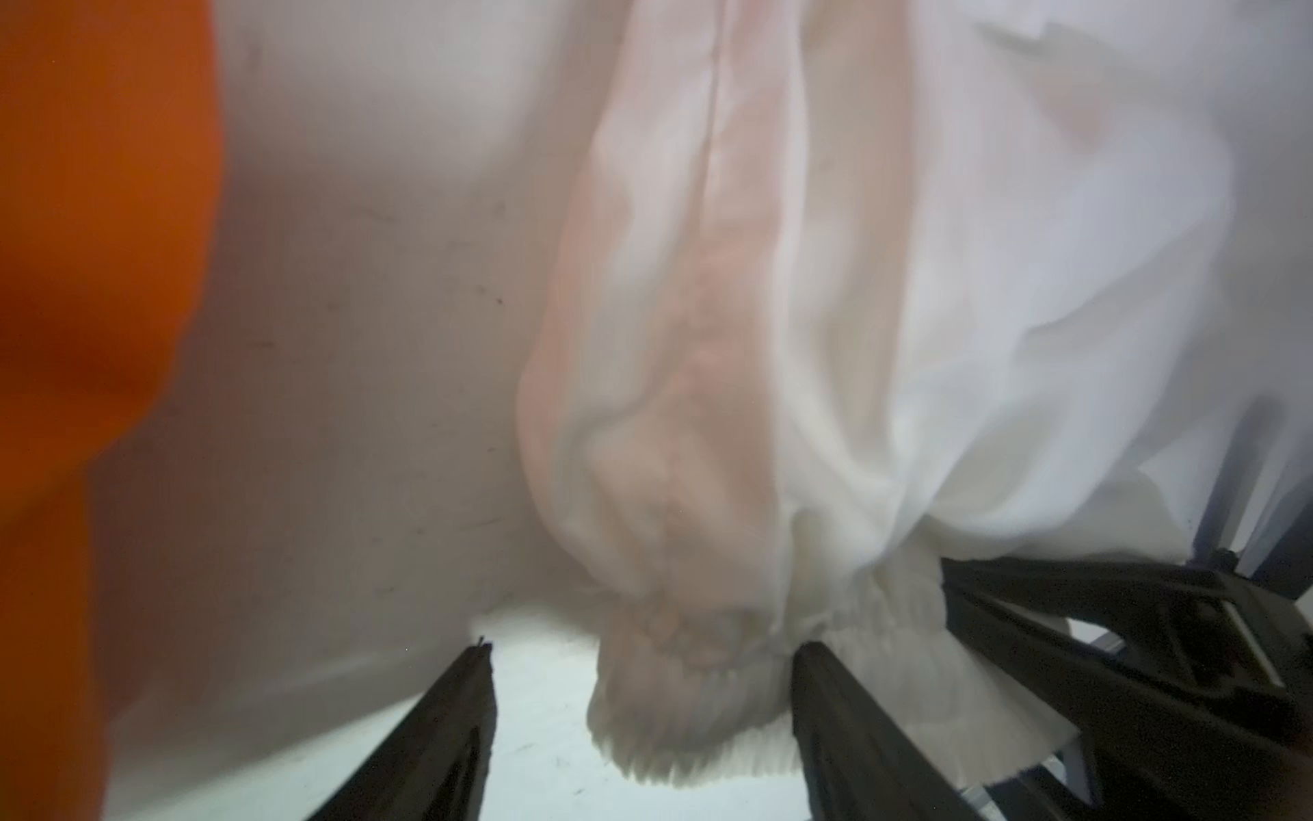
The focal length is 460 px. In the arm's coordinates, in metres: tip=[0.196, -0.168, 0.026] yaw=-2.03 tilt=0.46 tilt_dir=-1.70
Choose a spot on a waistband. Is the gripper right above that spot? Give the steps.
Waistband: pixel (681, 682)
Where the gripper would land: (651, 664)
Offset right in the image ≈ 0.003 m
Offset up in the image ≈ 0.003 m
Image right, in the arm's axes = (cos(yaw), sin(yaw)) = (cos(-2.03), sin(-2.03)) = (-0.443, -0.896)
Image up, in the arm's axes = (-sin(yaw), cos(yaw)) = (0.896, -0.443)
Move = offset right * image right + offset up * image up = 0.003 * (-0.443, -0.896) + 0.003 * (0.896, -0.443) = (0.001, -0.004) m
Goal = tip + move = (0.196, -0.168) + (0.001, -0.004) = (0.197, -0.172) m
Length of the move = sqrt(0.001^2 + (-0.004)^2) = 0.004 m
Lined up (within 0.02 m)? 0.004 < 0.02, so yes
